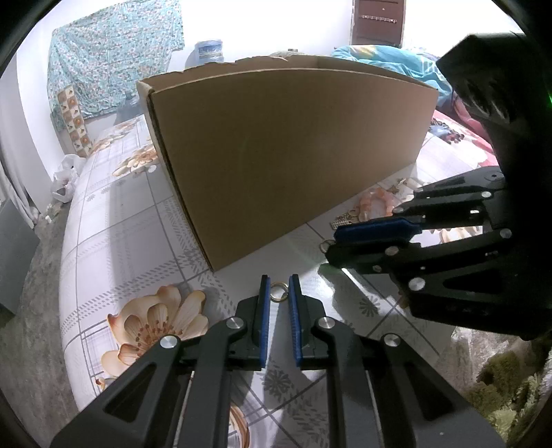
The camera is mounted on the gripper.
What's the camera depth reading for pixel (218, 149)? Roughly is fine. Write numbers in words.

Eight centimetres.

Range to pixel (151, 332)? Roughly is fine. Write numbers in words.

Ten centimetres.

What depth would a depth sensor at the camera report for pixel (235, 186)? Roughly is fine. Write numbers in words.

Ten centimetres.

Of pixel (140, 268) and pixel (122, 319), which is a longer way from the camera?

Pixel (140, 268).

Where along the depth axis is pixel (129, 121), counting from the camera? Roughly is fine. Write numbers in words.

Forty-three centimetres.

